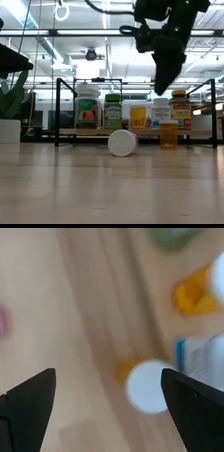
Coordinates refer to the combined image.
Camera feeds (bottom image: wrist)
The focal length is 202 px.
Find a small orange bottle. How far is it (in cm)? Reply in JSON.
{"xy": [147, 386], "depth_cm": 16.8}
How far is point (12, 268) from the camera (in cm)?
22.3
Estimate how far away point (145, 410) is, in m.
0.168
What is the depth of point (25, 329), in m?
0.224
